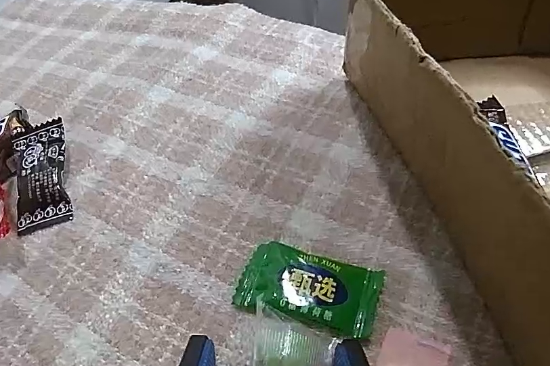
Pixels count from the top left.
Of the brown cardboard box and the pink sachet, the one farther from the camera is the brown cardboard box.
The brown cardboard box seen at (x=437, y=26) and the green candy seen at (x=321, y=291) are 0.150 m apart.
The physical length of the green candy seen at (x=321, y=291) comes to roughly 0.045 m.
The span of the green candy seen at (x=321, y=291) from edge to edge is 0.022 m.
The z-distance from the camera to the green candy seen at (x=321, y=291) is 0.131 m.
